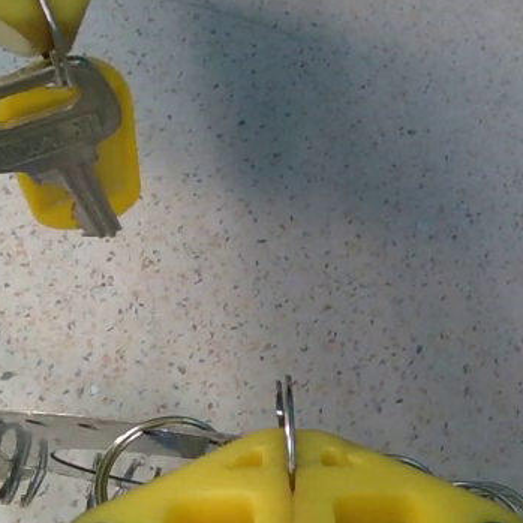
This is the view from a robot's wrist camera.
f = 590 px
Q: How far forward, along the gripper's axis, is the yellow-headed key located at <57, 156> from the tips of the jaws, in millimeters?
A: 22 millimeters
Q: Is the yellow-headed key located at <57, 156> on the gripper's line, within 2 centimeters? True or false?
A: false
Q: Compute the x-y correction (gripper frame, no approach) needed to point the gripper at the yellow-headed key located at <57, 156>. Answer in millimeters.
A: 38 millimeters left and 43 millimeters up
